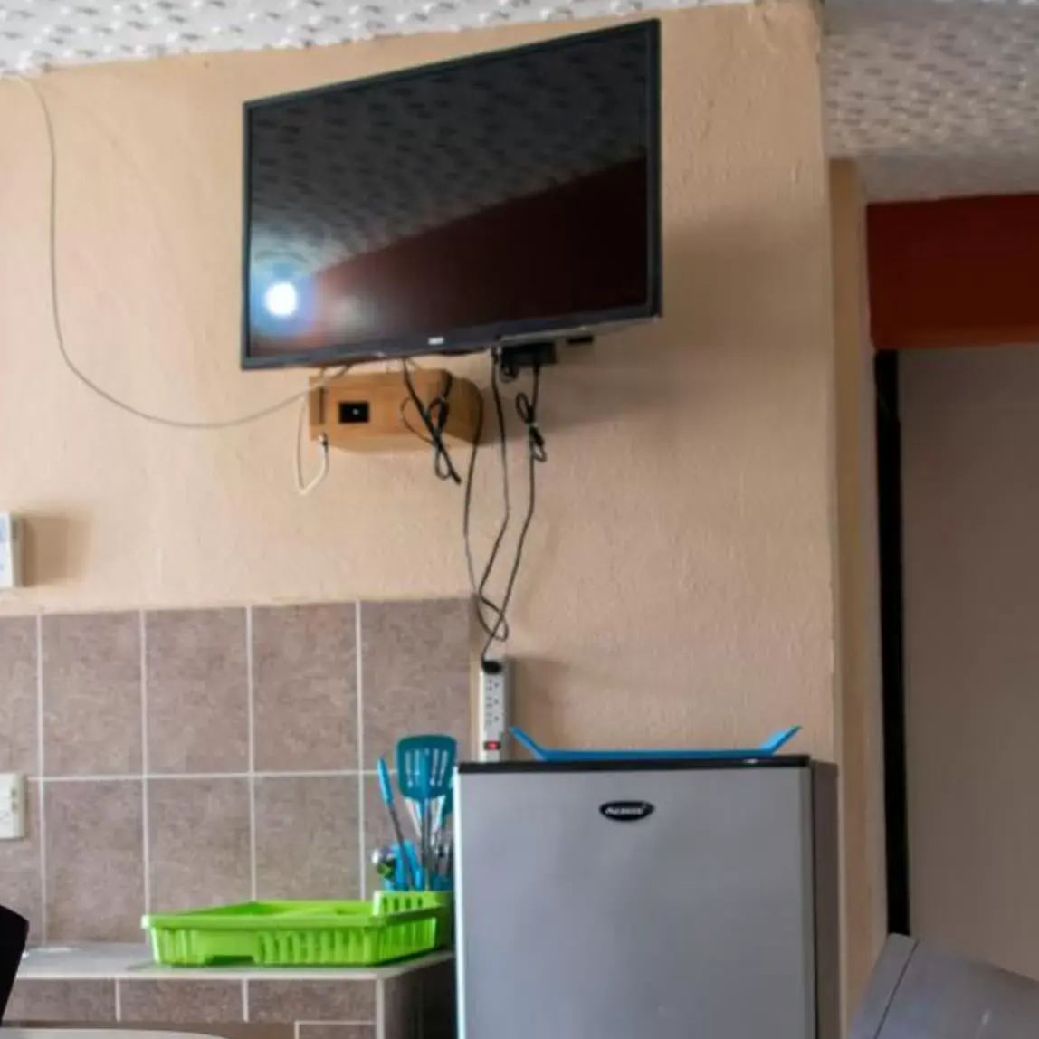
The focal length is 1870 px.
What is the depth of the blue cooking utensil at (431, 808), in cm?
294.3
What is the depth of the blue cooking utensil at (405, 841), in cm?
293.6
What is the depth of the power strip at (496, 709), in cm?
291.6
